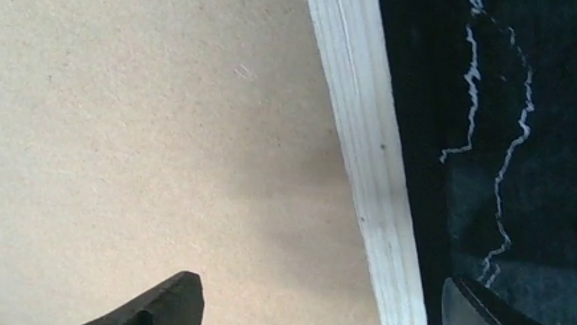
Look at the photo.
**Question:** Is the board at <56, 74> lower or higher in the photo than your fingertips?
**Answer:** higher

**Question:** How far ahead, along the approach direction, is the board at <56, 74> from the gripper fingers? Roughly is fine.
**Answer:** 0.07m

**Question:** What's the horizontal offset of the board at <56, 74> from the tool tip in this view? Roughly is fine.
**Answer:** 0.08m left

